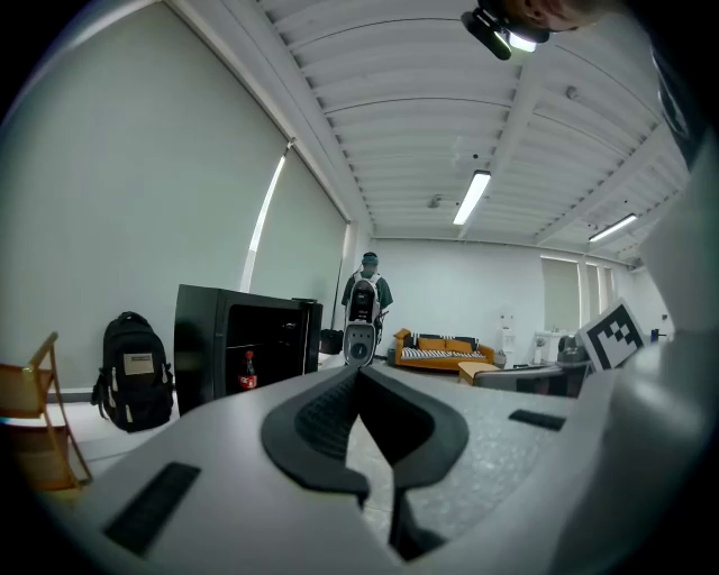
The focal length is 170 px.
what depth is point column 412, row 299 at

348.4 cm

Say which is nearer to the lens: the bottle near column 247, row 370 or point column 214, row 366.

point column 214, row 366

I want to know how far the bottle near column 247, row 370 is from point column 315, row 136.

201.7 cm

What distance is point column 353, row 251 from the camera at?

291.9 cm

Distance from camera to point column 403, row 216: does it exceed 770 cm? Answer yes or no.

no

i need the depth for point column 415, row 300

347.1 cm

